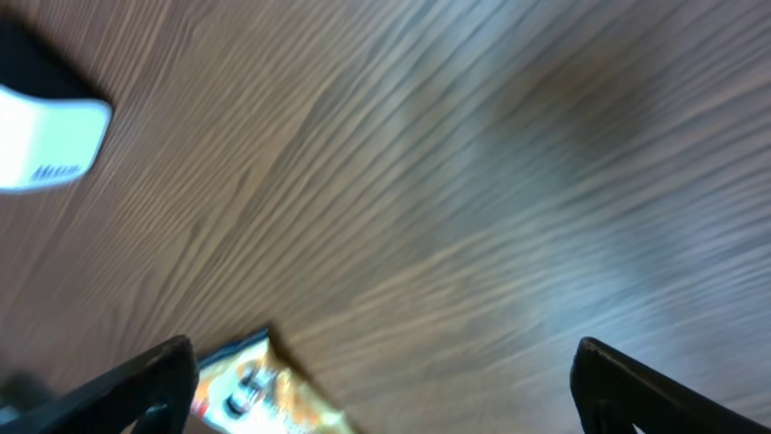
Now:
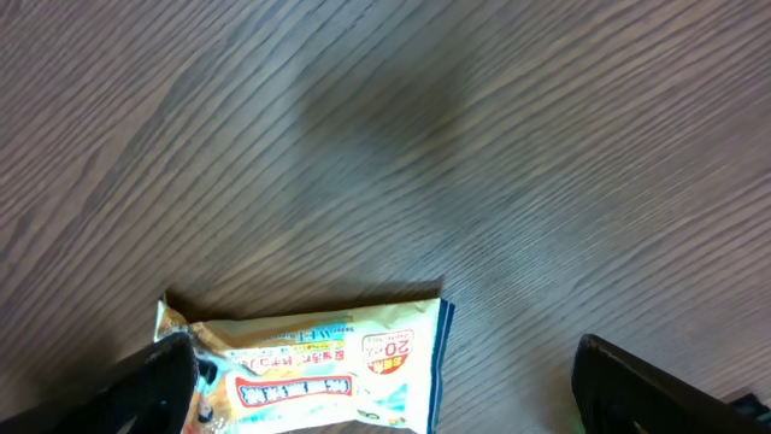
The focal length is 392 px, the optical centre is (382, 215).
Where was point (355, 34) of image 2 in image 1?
[521, 35]
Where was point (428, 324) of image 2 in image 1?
hidden
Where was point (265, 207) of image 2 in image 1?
[402, 233]
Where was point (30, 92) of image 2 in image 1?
[199, 115]
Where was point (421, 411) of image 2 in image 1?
out of view
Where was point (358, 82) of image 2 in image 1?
[519, 95]
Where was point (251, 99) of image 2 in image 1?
[392, 117]
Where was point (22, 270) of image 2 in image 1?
[195, 267]
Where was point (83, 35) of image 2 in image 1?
[238, 59]
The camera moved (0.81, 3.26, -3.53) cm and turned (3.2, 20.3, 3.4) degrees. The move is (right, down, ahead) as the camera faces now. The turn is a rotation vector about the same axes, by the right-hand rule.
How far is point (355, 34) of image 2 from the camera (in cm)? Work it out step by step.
Match in image 1: (521, 35)
Lens distortion: small
Corrected for the turn = (521, 35) rotated by (-3.2, -20.3, -3.4) degrees = (366, 66)
Parallax in y = 66 - 34 = 32 px
Pixels from centre = 66 - 215 = -149 px
Depth = (focal length * move down - pixels from centre * move ahead) / parallax = (392 * 3.26 - (-149) * (-3.53)) / 32 = (1277.92 - 525.97) / 32 = 751.95 / 32 = 23.5 cm
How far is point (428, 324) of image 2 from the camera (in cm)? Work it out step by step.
Match in image 1: hidden, so can't triangulate
Estimated depth ≈ 29.1 cm
